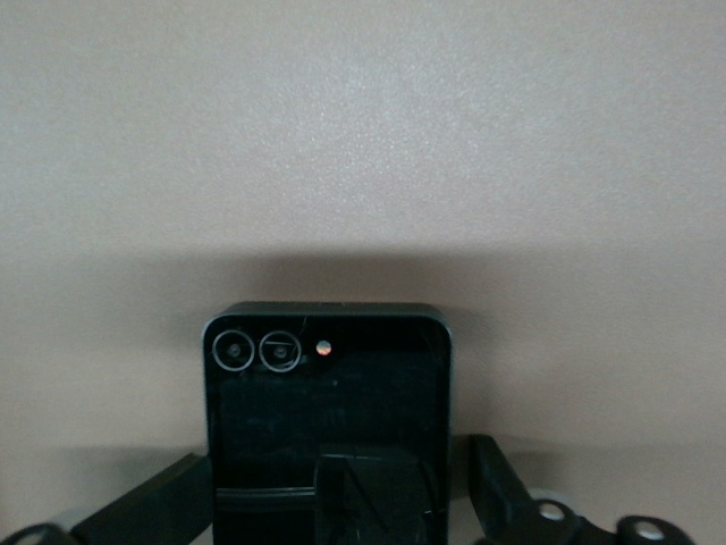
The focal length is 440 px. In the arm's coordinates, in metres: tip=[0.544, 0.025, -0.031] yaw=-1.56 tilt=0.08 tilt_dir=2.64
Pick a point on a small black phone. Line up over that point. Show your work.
Small black phone: pixel (329, 432)
Where the gripper would land: (338, 443)
Offset right in the picture: about 0.002 m
Offset up in the picture: about 0.024 m
Picture right, in the arm's axes = (cos(yaw), sin(yaw)) = (cos(-1.56), sin(-1.56)) = (0.011, -1.000)
Picture up, in the arm's axes = (-sin(yaw), cos(yaw)) = (1.000, 0.011)
Move = offset right * picture right + offset up * picture up = 0.002 * (0.011, -1.000) + 0.024 * (1.000, 0.011) = (0.024, -0.002) m
New position = tip + move = (0.544, 0.025) + (0.024, -0.002) = (0.568, 0.023) m
Distance to move = sqrt(0.024^2 + (-0.002)^2) = 0.024 m
Lined up before the move (within 0.02 m)? 0.024 >= 0.02, so no
